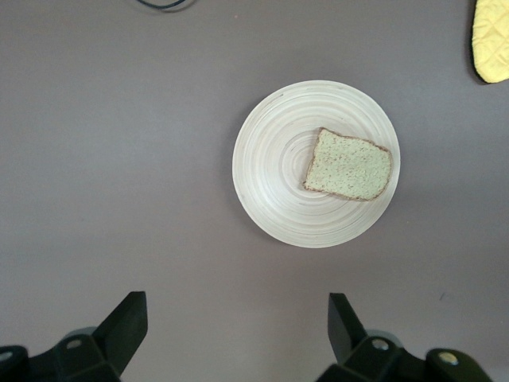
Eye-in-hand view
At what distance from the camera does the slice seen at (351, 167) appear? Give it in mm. approx. 558 mm
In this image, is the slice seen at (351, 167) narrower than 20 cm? yes
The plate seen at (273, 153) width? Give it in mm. approx. 300 mm
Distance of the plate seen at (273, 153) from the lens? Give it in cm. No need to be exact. approx. 57 cm
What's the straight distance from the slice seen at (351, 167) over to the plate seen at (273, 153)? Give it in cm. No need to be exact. approx. 14 cm
